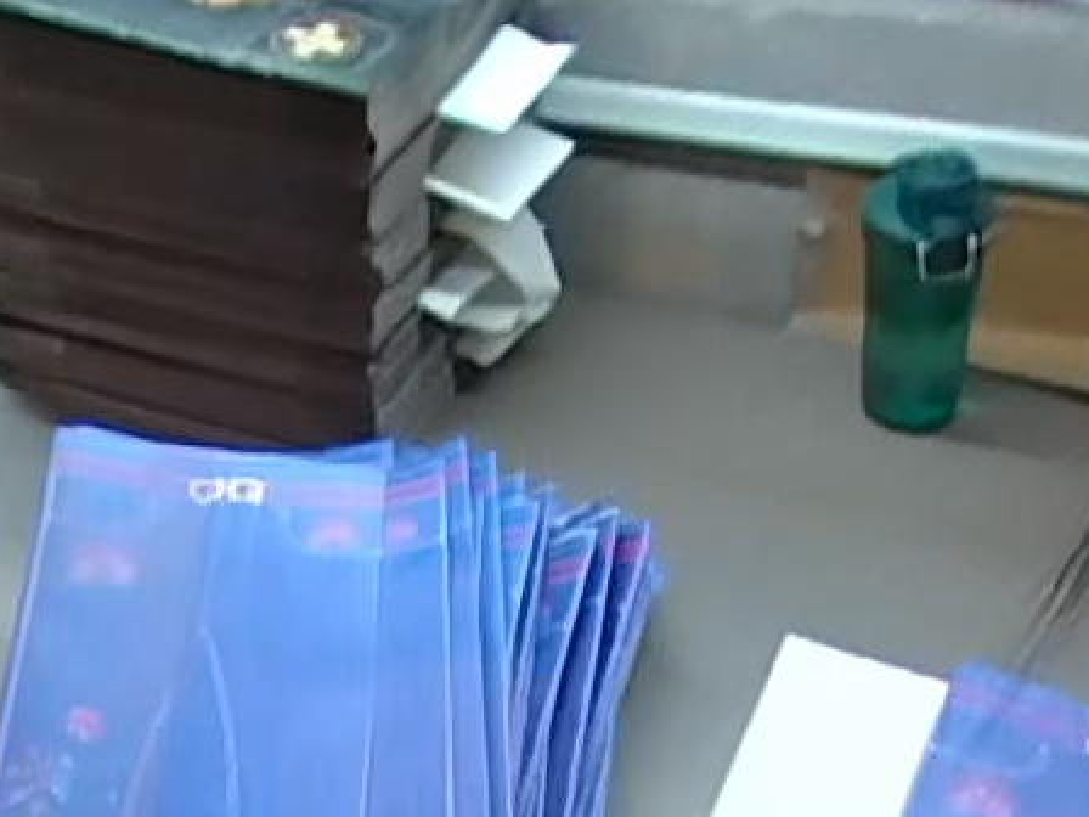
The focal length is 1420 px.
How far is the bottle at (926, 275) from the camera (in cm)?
95.1
